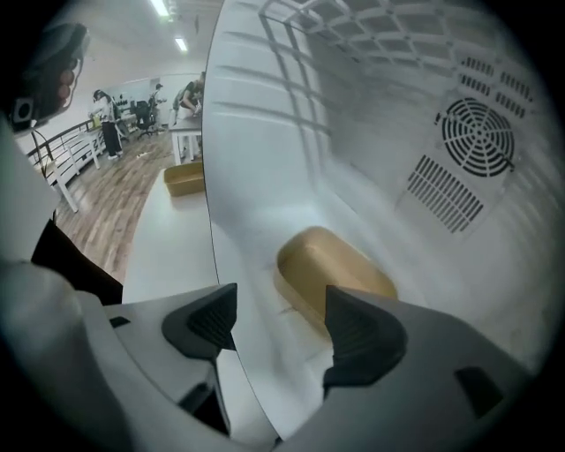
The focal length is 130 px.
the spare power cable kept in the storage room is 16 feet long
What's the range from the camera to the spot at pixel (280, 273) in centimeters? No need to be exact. 18
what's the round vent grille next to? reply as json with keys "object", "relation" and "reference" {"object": "round vent grille", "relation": "next to", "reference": "slotted vents"}
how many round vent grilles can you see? just one
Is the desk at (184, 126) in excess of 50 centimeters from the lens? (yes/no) Yes
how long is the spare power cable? the spare power cable is 16 feet long.
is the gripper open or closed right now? open
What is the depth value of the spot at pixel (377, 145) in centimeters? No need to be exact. 14
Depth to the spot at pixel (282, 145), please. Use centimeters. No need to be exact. 18
